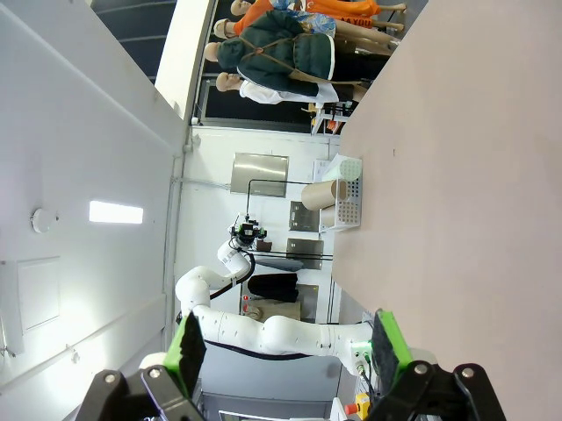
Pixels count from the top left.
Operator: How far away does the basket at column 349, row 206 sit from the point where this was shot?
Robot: 32.6 inches or so.
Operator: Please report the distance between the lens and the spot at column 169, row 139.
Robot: 149.7 inches from the camera.
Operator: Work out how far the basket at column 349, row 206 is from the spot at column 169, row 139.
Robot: approx 139.2 inches
